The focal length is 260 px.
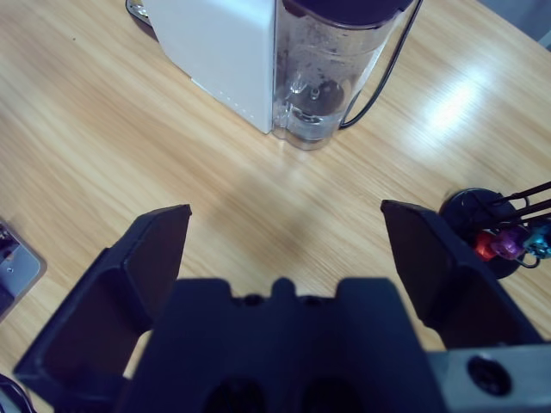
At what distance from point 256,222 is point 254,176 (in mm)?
57

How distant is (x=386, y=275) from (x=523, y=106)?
0.331 metres

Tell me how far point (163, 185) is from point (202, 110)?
109 millimetres

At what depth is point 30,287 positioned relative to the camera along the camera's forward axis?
26.4cm

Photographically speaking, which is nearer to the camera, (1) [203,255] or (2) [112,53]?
(1) [203,255]

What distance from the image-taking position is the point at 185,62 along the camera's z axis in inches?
12.07

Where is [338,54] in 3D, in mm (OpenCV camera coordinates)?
(40, -117, 181)

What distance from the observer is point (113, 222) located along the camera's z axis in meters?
0.286

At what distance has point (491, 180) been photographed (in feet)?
1.083

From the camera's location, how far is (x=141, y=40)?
1.119 ft

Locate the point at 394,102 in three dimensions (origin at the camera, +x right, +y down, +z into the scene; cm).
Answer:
(15.1, -15.7, 34.6)

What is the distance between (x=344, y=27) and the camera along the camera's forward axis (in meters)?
0.158

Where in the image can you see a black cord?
(391, 64)

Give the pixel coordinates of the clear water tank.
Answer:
(329, 82)

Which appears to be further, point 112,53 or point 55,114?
point 112,53

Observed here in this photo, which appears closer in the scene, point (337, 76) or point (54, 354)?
point (54, 354)

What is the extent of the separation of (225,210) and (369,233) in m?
0.172

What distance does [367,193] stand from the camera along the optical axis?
315mm

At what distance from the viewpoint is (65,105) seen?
0.313 m
